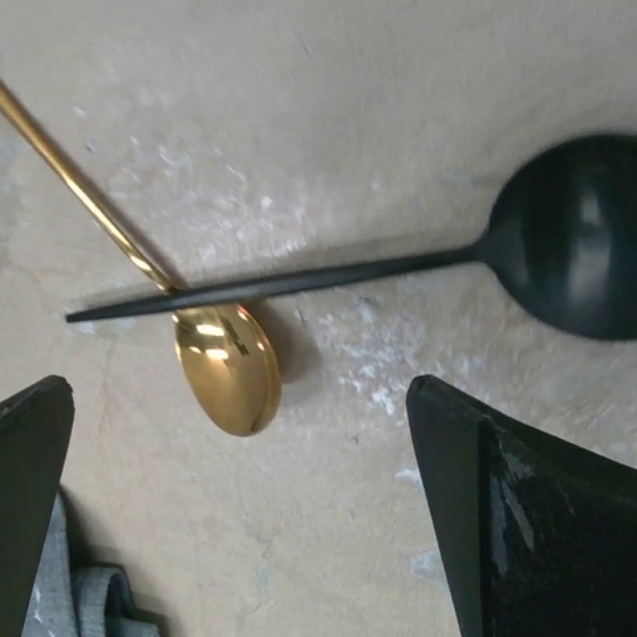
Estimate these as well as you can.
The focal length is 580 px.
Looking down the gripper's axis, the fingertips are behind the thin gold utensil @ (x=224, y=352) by 0.033m.
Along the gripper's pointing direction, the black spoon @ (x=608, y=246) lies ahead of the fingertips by 0.015m.
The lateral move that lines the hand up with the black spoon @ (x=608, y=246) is 0.085m right.
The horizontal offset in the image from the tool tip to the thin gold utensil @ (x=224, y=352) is 0.005m left.
